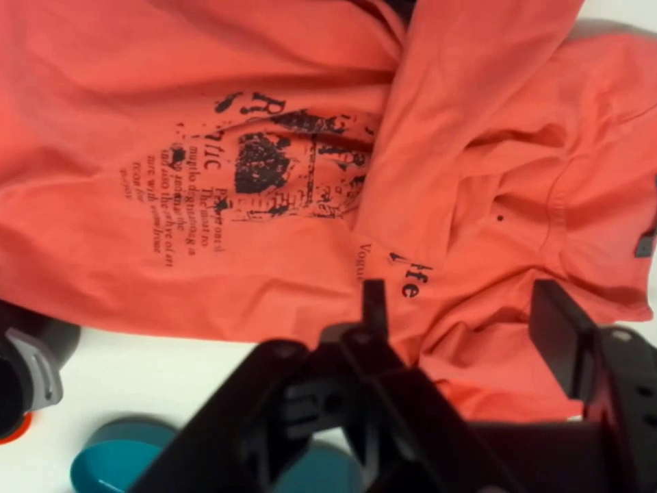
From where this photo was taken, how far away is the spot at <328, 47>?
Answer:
Along the camera's viewing axis, the spot at <328, 47> is 30.5 cm out.
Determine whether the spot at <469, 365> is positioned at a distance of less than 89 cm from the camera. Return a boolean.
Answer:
true
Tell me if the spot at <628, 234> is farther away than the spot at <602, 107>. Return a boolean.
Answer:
true
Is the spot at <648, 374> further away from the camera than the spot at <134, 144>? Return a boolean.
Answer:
false
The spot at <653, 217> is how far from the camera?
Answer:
The depth at the spot at <653, 217> is 34.4 cm.
